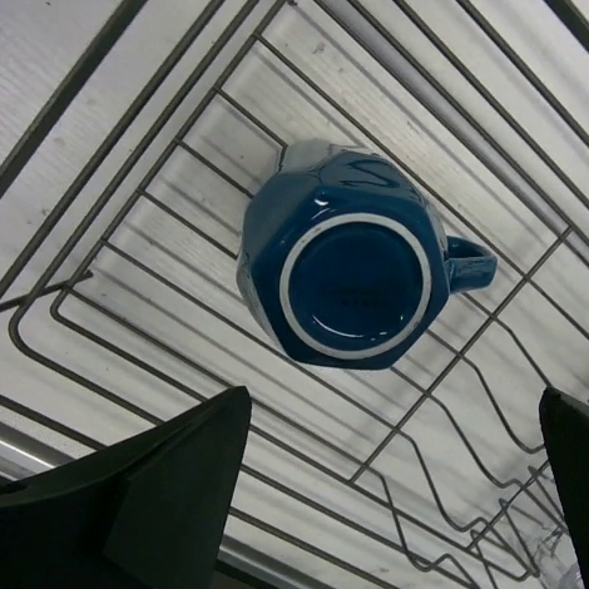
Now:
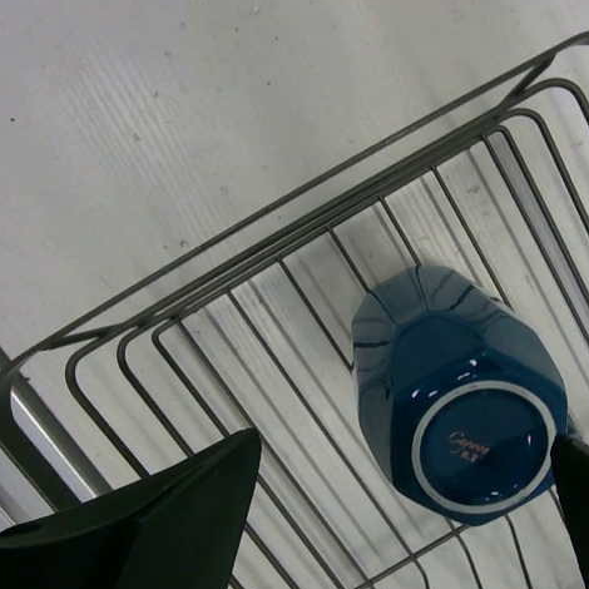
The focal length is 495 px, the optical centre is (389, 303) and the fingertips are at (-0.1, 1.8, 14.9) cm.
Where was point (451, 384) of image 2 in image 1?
[299, 231]
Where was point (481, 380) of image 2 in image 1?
[328, 218]
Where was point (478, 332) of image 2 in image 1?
[316, 174]
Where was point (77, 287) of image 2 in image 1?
out of view
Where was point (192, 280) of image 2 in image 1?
[65, 241]
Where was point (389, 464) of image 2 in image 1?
[275, 335]
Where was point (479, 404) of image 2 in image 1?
[338, 243]
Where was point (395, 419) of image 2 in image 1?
[258, 286]
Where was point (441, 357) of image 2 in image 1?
[285, 210]
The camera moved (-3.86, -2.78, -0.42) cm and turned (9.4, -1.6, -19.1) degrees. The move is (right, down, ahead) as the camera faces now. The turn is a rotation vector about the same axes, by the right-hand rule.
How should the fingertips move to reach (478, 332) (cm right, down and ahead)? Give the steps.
In image 1: (316, 174)
Lens distortion: small
Corrected for the turn = (316, 174) rotated by (-9.4, 1.6, 19.1) degrees = (363, 243)
Parallax in x = 363 - 478 = -115 px
Pixels from centre = 363 - 389 = -26 px
Depth = (focal length × move right - pixels from centre × move ahead) / parallax = (495 × (-3.86) - (-26) × (-0.42)) / (-115) = (-1910.7 - 10.92) / (-115) = -1921.62 / (-115) = 16.7 cm
Right of the camera = (x - centre x) × depth / focal length = (478 - 389) × 16.7 / 495 = 3.0 cm
Down from the camera = (y - centre y) × depth / focal length = (332 - 303) × 16.7 / 495 = 1.0 cm
From the fingertips = (right, down, depth) - fingertips = (3.0, 1.0, 16.7) - (-0.1, 1.8, 14.9) = (3.1, -0.8, 1.8) cm
If I closed now, would that point be between the fingertips? no
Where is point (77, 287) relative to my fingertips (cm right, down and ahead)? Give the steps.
In image 1: out of view, so can't triangulate
Estimated depth ≈ 26.0 cm
Right of the camera ≈ -16.7 cm
Down from the camera ≈ -0.9 cm
From the fingertips = (right, down, depth) - fingertips = (-16.7, -0.9, 26.0) - (-0.1, 1.8, 14.9) = (-16.6, -2.7, 11.1) cm
If I closed now, would that point be between the fingertips? no
